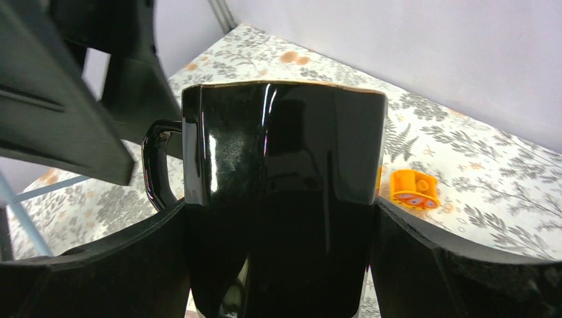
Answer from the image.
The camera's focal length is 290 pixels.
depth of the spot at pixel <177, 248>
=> Roughly 10.8 cm from the viewpoint.
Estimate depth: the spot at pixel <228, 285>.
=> Around 10.2 cm.
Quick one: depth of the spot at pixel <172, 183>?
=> The spot at pixel <172, 183> sits about 52.1 cm away.
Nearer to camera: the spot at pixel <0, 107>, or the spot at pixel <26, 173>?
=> The spot at pixel <0, 107> sits closer.
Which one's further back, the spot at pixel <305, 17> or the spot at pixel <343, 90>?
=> That's the spot at pixel <305, 17>.
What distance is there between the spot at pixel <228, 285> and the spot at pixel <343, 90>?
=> That's roughly 7.8 cm.
